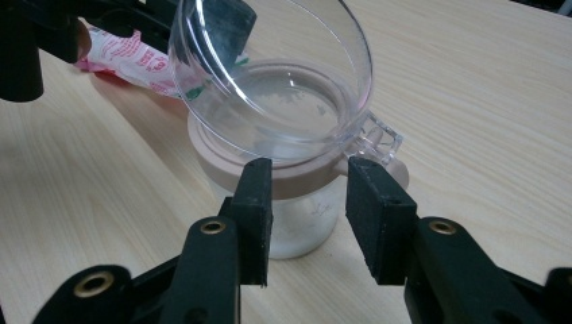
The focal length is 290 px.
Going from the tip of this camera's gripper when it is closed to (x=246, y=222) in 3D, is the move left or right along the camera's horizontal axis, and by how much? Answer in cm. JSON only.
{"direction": "left", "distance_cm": 1.8}

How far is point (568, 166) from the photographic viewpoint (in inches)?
8.79

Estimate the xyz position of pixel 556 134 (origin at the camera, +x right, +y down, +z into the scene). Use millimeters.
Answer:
(227, -23, 244)

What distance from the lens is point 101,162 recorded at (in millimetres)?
242

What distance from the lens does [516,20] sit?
1.180 feet

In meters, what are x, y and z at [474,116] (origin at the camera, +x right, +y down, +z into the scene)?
(0.168, -0.040, 0.259)

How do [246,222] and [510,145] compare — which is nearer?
[246,222]

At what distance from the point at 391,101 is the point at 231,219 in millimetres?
243

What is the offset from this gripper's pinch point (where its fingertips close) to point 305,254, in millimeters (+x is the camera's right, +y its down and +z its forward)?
(4, 53, 76)

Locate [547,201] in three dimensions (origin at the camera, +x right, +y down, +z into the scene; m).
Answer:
(0.185, 0.028, 0.206)

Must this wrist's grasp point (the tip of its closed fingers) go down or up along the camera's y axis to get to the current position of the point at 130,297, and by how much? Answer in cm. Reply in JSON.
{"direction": "down", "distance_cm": 2.0}

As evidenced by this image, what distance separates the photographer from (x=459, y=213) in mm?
202

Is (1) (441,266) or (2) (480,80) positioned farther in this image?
(2) (480,80)

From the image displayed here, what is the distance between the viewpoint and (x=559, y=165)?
22.5cm

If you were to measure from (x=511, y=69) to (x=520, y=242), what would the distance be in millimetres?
202

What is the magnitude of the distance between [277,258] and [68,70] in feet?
1.05

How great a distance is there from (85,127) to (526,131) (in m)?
0.39

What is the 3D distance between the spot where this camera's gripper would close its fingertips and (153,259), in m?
0.13

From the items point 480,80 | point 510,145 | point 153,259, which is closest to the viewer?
point 153,259

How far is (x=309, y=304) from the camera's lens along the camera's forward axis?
0.17 meters

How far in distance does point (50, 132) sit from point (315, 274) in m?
0.27

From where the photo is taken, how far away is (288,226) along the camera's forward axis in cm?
15.6

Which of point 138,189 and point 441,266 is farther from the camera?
point 138,189

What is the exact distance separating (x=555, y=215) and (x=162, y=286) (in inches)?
9.89

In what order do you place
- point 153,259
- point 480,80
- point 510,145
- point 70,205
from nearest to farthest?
point 153,259
point 70,205
point 510,145
point 480,80

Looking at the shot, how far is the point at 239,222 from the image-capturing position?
0.07 m

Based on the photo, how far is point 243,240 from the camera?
0.07 meters
